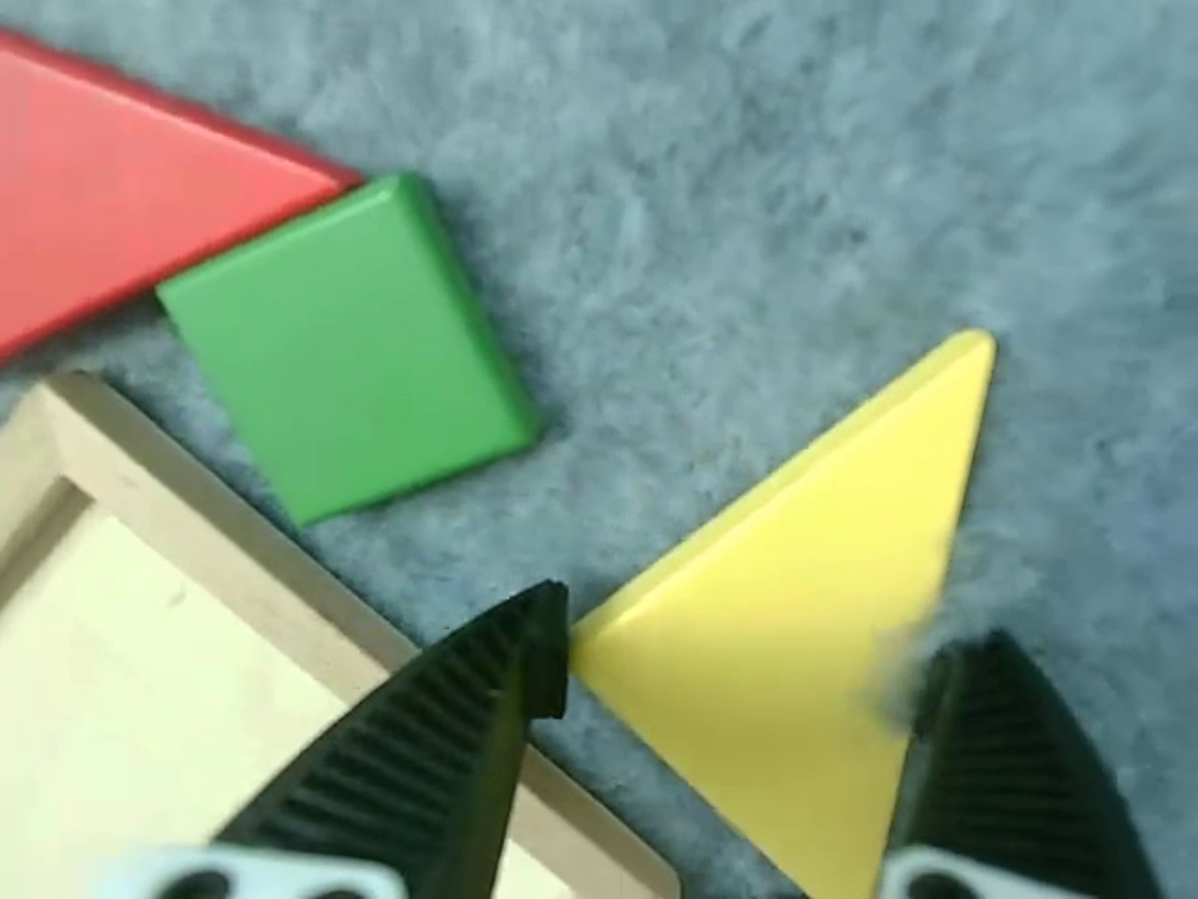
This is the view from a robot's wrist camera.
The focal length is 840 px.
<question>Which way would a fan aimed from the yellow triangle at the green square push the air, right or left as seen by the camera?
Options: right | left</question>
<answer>left</answer>
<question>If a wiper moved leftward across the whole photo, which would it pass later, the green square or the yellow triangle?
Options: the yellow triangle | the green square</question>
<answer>the green square</answer>
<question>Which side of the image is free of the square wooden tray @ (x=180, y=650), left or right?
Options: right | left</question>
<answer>right</answer>
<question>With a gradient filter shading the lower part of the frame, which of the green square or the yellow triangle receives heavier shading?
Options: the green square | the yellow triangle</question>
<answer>the yellow triangle</answer>
